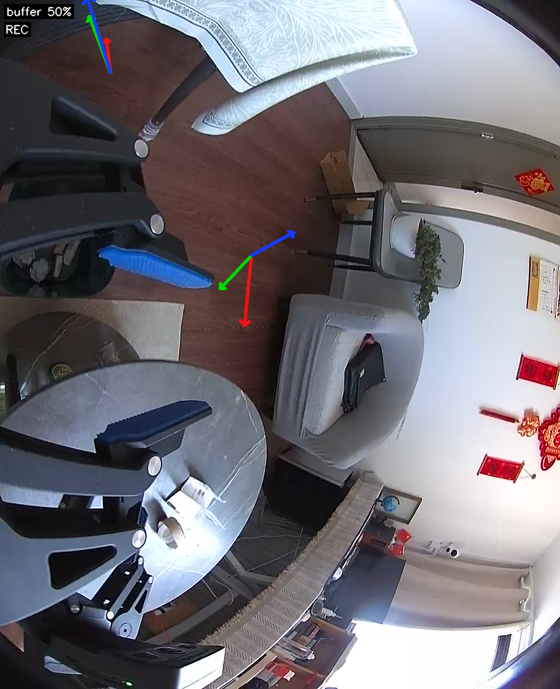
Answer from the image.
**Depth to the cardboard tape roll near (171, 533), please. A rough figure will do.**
239 millimeters

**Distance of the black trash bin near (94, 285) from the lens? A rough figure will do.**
380 millimeters

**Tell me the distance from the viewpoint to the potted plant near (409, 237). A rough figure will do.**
1055 millimeters

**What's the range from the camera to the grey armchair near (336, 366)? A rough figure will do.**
1053 millimeters

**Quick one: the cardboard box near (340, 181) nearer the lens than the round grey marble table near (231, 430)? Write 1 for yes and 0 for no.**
0

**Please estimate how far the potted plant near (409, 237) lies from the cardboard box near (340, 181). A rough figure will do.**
651 millimeters

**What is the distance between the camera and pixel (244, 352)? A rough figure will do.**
1142 millimeters

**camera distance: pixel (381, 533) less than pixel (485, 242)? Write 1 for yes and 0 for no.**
0

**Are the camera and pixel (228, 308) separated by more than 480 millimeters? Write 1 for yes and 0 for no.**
1

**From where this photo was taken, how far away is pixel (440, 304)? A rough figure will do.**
1289 millimeters

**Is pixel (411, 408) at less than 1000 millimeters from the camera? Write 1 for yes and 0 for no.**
0

